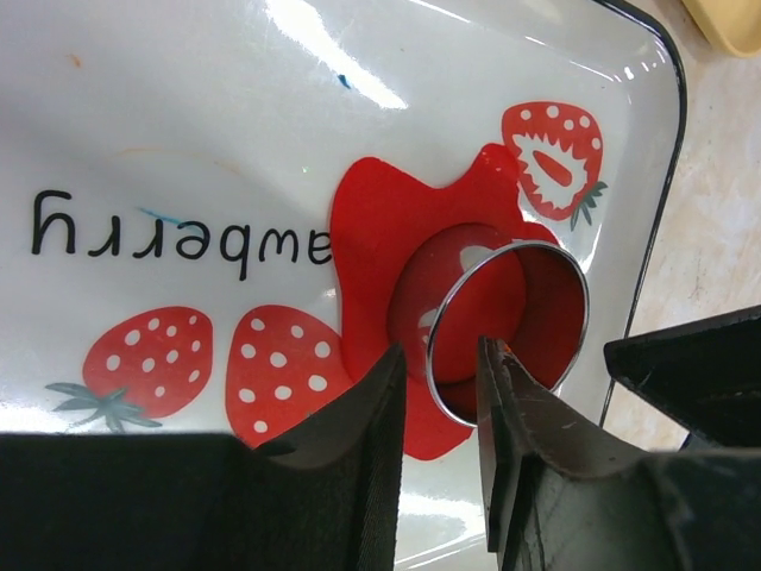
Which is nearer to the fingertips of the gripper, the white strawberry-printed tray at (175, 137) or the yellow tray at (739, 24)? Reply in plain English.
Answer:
Of the white strawberry-printed tray at (175, 137) and the yellow tray at (739, 24), the one the claw is nearest to is the white strawberry-printed tray.
